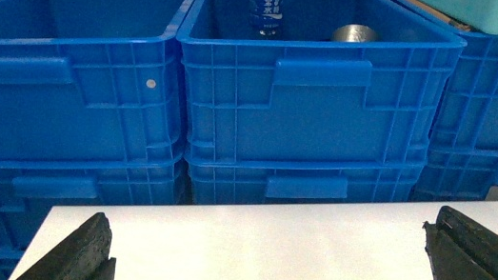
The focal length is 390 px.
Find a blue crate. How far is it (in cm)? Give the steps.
Location: (297, 97)
Endpoints: (185, 71), (449, 72)
Size in the image = √((449 - 185)² + (72 - 71)²) = 264 px
True size ≈ 29.3 cm
Depth = focal length · true size / size in the image = 390 · 29.3 / 264 = 43.3 cm
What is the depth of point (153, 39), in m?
0.398
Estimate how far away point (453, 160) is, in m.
0.526
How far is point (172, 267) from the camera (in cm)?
40.8
